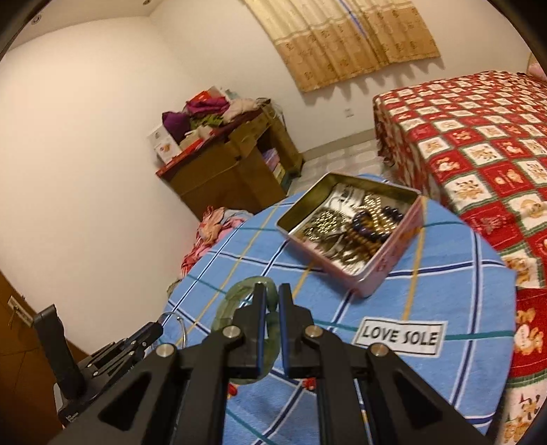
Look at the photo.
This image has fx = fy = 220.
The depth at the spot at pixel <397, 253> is 22.8 centimetres.
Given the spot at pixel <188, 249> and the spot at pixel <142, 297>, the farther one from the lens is the spot at pixel <188, 249>.
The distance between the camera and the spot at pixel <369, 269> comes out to 21.0 centimetres.
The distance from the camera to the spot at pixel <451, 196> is 27.9 centimetres.
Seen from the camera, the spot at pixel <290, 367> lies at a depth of 6.3 centimetres.
